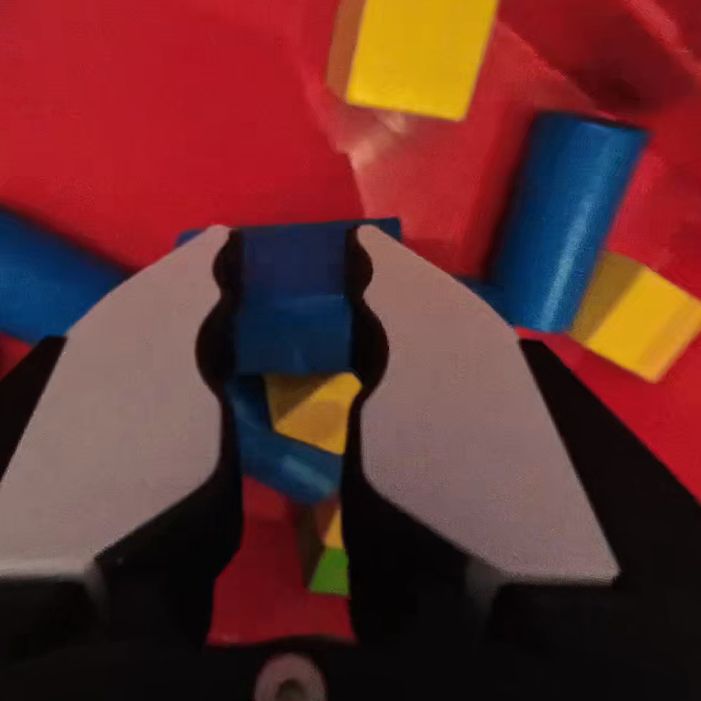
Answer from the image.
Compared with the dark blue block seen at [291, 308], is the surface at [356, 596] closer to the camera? no
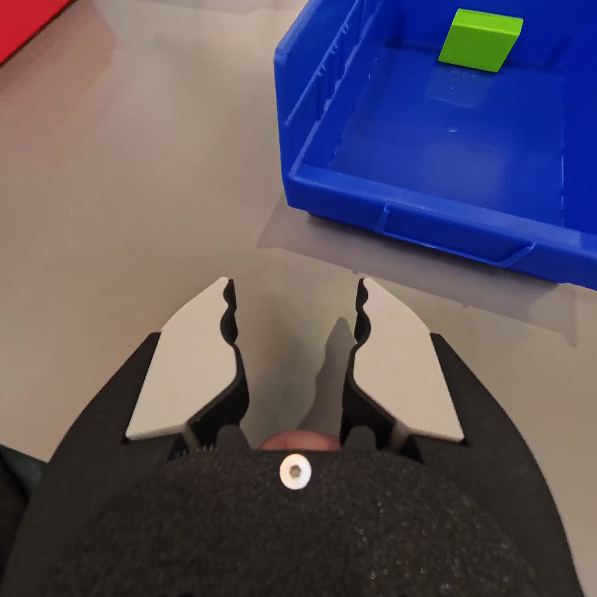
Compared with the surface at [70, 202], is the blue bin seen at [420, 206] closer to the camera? yes
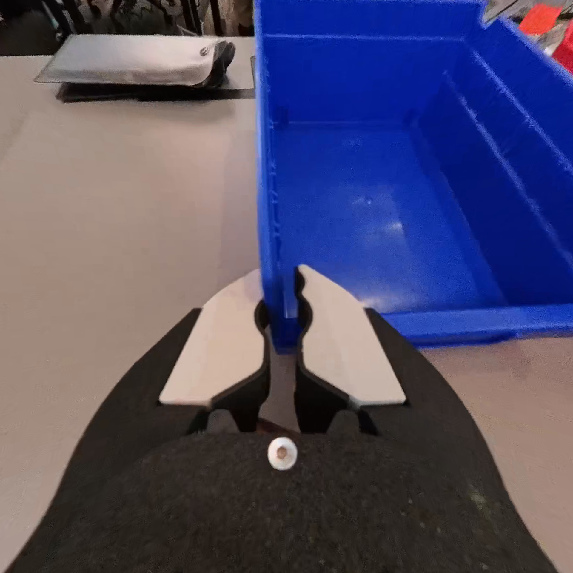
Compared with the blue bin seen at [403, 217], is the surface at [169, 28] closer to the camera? no
